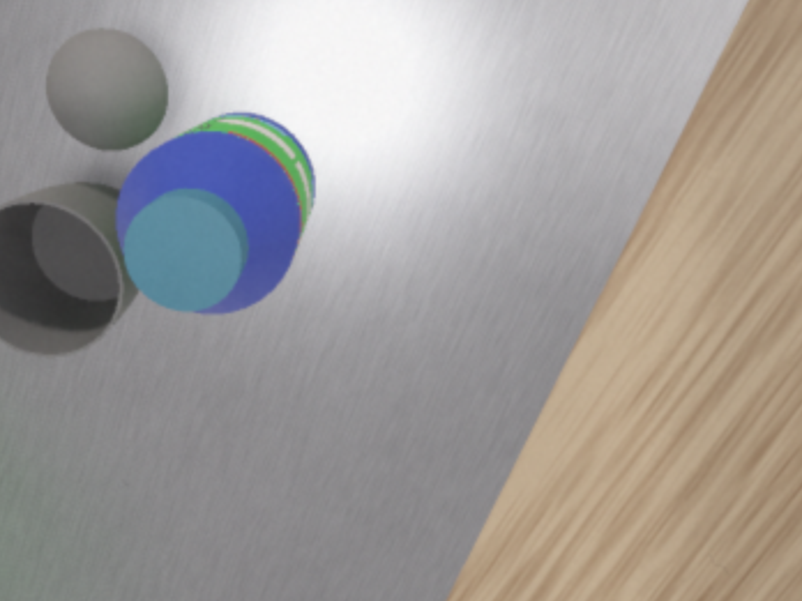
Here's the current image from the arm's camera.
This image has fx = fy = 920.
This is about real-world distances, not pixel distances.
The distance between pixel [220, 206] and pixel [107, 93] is 9 centimetres.
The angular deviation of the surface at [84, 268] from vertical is 90 degrees.
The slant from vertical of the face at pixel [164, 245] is 90 degrees.
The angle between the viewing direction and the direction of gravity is 16 degrees.
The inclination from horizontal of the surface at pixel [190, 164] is 59 degrees.
